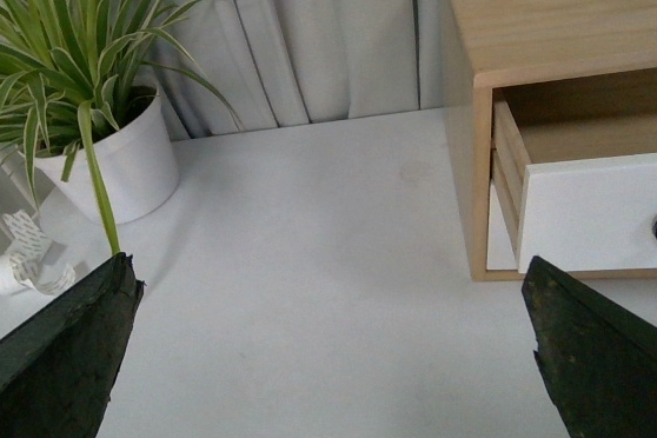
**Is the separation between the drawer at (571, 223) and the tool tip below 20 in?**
Yes.

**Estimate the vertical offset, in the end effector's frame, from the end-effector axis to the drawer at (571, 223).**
3.1 in down.

